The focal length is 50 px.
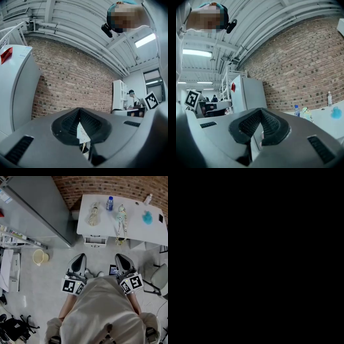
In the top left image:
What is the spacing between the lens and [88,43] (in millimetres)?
1096

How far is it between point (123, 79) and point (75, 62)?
2.831 m

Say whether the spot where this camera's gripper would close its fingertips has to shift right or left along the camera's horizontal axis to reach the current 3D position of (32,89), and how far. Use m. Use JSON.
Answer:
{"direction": "left", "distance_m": 0.679}

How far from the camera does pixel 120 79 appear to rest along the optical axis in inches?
91.71

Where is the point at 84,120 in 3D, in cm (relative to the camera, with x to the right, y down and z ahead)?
(0.2, 8.0, 9.7)

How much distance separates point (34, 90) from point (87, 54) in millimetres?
1602

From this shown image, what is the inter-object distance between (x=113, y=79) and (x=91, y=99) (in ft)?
4.363

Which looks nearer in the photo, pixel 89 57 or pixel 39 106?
pixel 39 106

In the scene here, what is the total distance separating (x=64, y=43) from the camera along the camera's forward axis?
106.9 centimetres

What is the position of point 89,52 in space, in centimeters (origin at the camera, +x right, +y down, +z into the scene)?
(20.4, -100.4, 144.4)

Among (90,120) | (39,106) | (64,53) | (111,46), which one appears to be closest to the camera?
(90,120)

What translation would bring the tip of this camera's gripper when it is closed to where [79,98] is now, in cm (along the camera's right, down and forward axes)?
(-9.0, 25.5, 90.4)

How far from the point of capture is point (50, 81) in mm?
787

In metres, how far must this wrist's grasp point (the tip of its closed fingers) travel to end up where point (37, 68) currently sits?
0.763

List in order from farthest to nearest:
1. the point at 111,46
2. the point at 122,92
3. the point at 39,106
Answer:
the point at 122,92
the point at 111,46
the point at 39,106

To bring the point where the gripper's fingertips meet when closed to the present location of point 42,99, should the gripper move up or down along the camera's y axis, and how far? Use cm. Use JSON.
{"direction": "down", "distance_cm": 21.5}

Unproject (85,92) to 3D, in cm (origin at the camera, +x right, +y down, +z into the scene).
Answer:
(4.3, 19.8, 112.1)

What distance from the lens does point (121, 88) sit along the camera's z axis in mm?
1430

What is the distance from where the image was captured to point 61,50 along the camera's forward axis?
98.5cm

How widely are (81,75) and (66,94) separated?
0.527 meters

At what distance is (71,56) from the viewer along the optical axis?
109.8 centimetres

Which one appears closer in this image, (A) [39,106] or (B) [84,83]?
(A) [39,106]

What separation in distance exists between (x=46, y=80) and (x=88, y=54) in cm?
134.3

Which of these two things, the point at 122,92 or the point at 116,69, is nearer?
the point at 122,92

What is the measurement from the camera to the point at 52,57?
85.7 cm

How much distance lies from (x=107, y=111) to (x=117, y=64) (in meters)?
1.709

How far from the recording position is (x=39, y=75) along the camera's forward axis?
1.990ft
